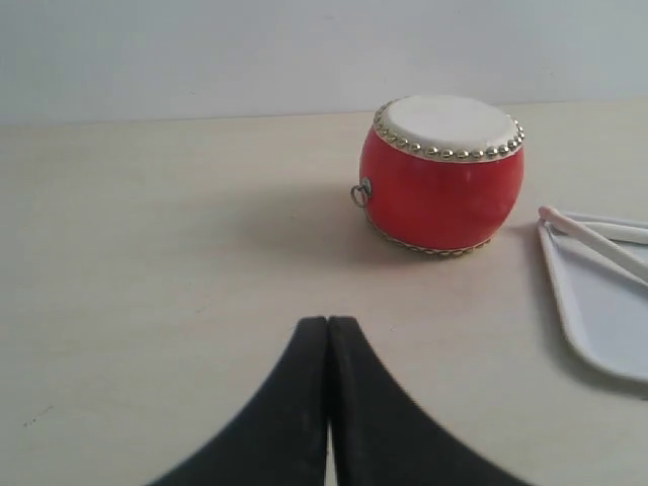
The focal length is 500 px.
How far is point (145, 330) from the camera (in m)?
0.35
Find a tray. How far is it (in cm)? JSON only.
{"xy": [601, 299], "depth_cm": 38.8}
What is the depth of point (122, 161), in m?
0.55
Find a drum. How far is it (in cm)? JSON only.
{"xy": [441, 159], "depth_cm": 37.2}
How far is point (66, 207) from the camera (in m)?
0.48
